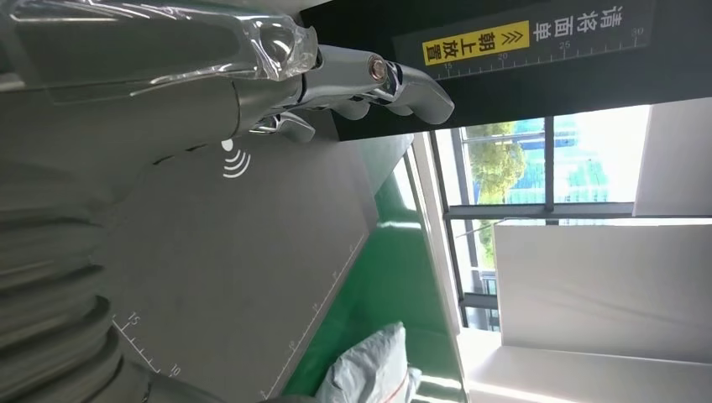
Question: Compute the norm of the vector from the point at (x=626, y=48) to the point at (x=625, y=21). (in meters) Leave out the unit.
Answer: 0.020

Question: How far would I have to move to get from the point at (x=604, y=36) to the point at (x=618, y=18) in a straight line in meters? Leave out the unit.
Answer: 0.014

Question: How far apart, point to point, are the point at (x=669, y=54) and the point at (x=595, y=23) in meters? Leave out the unit.
Answer: 0.057

Question: If I'm looking through this camera, how far away is the point at (x=595, y=23) in meters? Leave out the unit.
Answer: 0.272

Question: Tell me the distance from the viewpoint to the point at (x=625, y=21). (in meters) Leave out the unit.
Answer: 0.265

